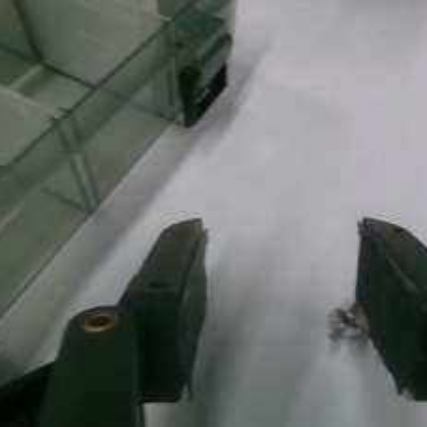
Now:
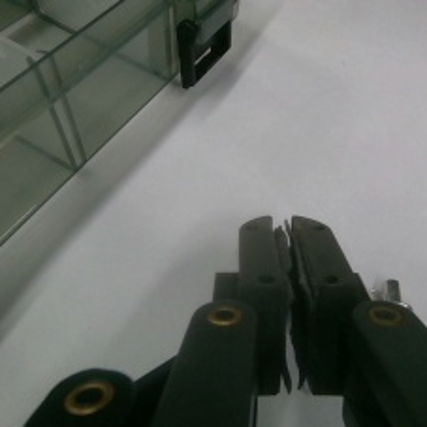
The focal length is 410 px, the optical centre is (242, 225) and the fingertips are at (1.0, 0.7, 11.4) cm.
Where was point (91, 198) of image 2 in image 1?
[106, 237]
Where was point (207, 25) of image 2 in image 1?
[207, 70]
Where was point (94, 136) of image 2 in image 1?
[106, 177]
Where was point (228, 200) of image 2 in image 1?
[236, 232]
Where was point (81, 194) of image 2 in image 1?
[97, 234]
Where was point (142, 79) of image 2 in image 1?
[147, 121]
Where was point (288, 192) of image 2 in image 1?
[293, 221]
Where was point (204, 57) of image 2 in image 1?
[204, 97]
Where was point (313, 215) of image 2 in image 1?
[317, 240]
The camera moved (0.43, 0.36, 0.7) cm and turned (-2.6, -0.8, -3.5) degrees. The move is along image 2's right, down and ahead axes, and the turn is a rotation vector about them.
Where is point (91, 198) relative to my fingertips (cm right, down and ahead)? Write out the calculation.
In image 1: (106, 237)
Lens distortion: small
Without the rotation = (106, 237) rotated by (2.6, 0.8, 3.5) degrees = (112, 210)
Shift in x = 112 − 91 = 21 px
Pixels from centre = 112 − 242 = -130 px
Depth = (focal length × move right − pixels from centre × move ahead) ÷ shift = (410 × 0.43 − (-130) × 0.7) ÷ 21 = (176.3 − (-91)) ÷ 21 = 267.3 ÷ 21 = 12.7 cm
Right of the camera = (x − centre x) × depth ÷ focal length = (91 − 242) × 12.7 ÷ 410 = -4.7 cm
Down from the camera = (y − centre y) × depth ÷ focal length = (198 − 225) × 12.7 ÷ 410 = -0.8 cm
Offset = (right, down, depth) − fingertips = (-4.7, -0.8, 12.7) − (1.0, 0.7, 11.4) = (-5.7, -1.5, 1.3) cm
Between the fingers? no
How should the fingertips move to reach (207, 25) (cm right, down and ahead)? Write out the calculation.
In image 1: (207, 70)
Lens distortion: small
Without the rotation = (207, 70) rotated by (2.6, 0.8, 3.5) degrees = (222, 47)
Shift in y = 47 − 25 = 22 px
Pixels from centre = 47 − 225 = -178 px
Depth = (focal length × move down − pixels from centre × move ahead) ÷ shift = (410 × 0.36 − (-178) × 0.7) ÷ 22 = (147.6 − (-124.6)) ÷ 22 = 272.2 ÷ 22 = 12.4 cm
Right of the camera = (x − centre x) × depth ÷ focal length = (207 − 242) × 12.4 ÷ 410 = -1.1 cm
Down from the camera = (y − centre y) × depth ÷ focal length = (25 − 225) × 12.4 ÷ 410 = -6.0 cm
Offset = (right, down, depth) − fingertips = (-1.1, -6.0, 12.4) − (1.0, 0.7, 11.4) = (-2.1, -6.7, 1.0) cm
Between the fingers? no
